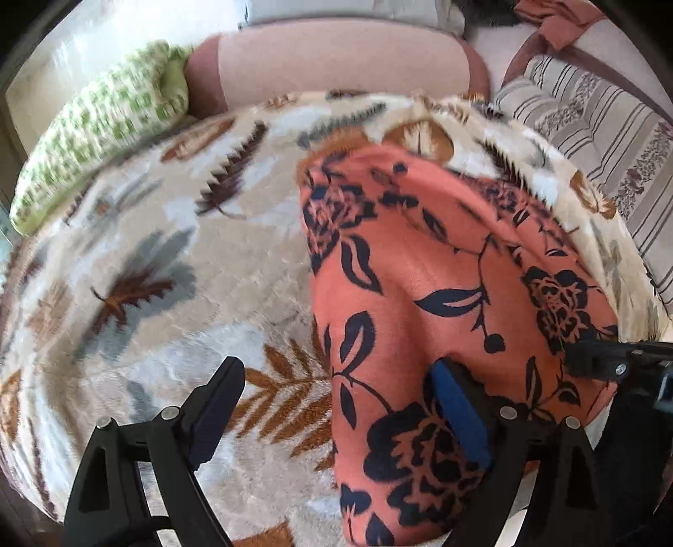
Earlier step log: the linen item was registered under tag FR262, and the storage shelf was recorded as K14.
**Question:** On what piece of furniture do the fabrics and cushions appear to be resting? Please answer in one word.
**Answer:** Bed

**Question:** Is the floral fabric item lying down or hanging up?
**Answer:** The floral fabric item is lying down.

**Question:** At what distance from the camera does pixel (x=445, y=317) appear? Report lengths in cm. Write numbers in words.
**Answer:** eleven centimetres

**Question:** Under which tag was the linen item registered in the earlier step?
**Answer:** Tag FR262

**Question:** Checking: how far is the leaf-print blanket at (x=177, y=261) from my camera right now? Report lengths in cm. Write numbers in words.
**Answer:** twenty-one centimetres

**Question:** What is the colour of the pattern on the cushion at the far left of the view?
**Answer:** The pattern on that cushion is green.

